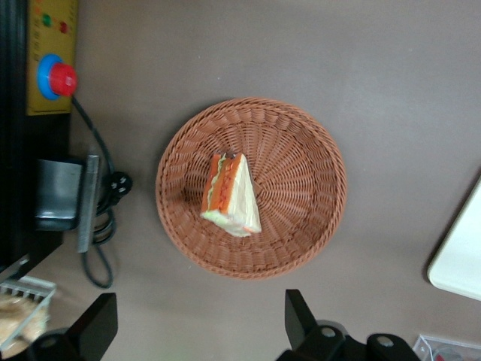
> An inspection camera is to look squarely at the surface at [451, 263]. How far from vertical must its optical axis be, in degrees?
About 0°.
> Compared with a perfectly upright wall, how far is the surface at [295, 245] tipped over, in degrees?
About 30°.
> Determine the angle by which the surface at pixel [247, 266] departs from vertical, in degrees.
About 40°.
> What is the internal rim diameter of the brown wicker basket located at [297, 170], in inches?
About 10.5 inches.
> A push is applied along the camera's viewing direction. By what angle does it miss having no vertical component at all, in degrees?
About 76°.
